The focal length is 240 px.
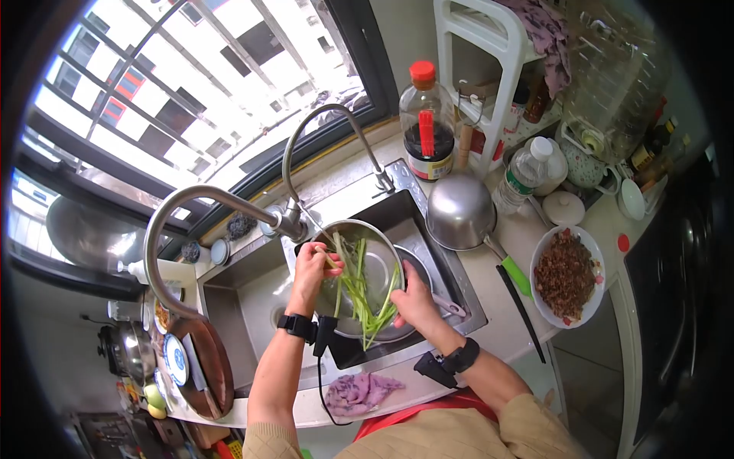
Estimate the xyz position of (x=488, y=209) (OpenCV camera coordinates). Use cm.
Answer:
(21.6, -5.0, 37.6)

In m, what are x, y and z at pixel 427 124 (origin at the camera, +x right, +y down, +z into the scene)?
(0.090, -0.167, 0.310)

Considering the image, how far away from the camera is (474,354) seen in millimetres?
288

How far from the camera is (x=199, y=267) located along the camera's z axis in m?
0.623

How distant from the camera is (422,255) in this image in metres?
0.632

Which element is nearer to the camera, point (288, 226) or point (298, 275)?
point (298, 275)

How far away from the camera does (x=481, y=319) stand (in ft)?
1.321

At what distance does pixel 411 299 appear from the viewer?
35.0cm

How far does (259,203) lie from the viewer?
0.598 metres

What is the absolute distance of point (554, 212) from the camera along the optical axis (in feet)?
1.194

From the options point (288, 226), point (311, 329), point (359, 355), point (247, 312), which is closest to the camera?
point (311, 329)

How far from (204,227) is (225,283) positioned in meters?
0.250

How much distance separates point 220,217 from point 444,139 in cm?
59.9

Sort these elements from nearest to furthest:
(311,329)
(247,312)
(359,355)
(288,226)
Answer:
1. (311,329)
2. (288,226)
3. (359,355)
4. (247,312)

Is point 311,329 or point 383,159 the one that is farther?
point 383,159

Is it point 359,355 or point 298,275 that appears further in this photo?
point 359,355

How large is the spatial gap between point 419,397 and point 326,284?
321 millimetres

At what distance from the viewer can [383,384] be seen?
0.410m

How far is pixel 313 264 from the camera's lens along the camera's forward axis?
0.406 metres

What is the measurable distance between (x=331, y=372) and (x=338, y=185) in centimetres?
43.6

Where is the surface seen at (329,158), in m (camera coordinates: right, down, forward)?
(-0.090, -0.193, 0.547)

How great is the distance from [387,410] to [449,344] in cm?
23.1

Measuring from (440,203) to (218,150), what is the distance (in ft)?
2.545
